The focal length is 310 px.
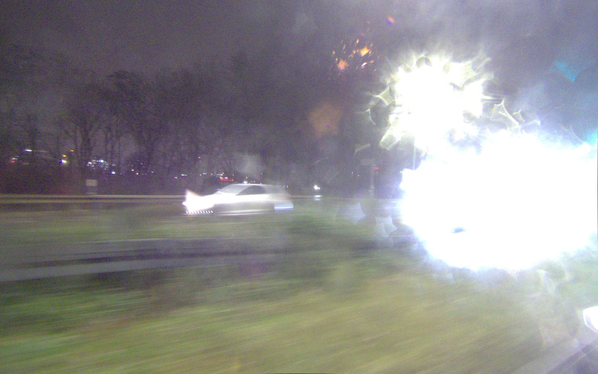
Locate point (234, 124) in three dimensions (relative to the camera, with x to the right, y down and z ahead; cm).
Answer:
(-435, -410, 2015)

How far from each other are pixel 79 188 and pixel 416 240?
1490cm

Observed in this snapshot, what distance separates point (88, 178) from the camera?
14.1 meters

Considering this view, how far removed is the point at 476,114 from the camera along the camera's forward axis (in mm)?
6365

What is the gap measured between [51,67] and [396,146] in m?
45.2

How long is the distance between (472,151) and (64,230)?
6862mm

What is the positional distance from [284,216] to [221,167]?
13.9 m

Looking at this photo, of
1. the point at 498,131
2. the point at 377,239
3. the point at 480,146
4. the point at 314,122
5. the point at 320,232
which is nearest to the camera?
the point at 320,232

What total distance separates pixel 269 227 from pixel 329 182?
1159 inches

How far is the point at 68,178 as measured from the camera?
13.8 meters

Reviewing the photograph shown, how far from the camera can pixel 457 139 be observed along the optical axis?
6798mm

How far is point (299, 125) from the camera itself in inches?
768

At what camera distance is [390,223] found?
5.03 m

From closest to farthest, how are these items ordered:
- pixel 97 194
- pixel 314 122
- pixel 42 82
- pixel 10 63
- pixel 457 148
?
pixel 10 63 < pixel 42 82 < pixel 457 148 < pixel 97 194 < pixel 314 122

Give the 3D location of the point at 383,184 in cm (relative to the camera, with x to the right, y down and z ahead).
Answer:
(803, -45, 3008)

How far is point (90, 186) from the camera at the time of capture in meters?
12.1

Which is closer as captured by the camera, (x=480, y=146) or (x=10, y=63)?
(x=10, y=63)

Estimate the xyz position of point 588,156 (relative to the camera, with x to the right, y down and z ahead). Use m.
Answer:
(5.29, -0.57, 5.64)

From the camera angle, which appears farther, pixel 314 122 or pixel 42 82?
pixel 314 122

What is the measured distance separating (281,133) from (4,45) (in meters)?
19.2

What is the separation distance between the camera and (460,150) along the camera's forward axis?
6.70 m

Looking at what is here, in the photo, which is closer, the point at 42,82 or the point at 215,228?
the point at 42,82

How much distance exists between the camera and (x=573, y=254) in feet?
20.2
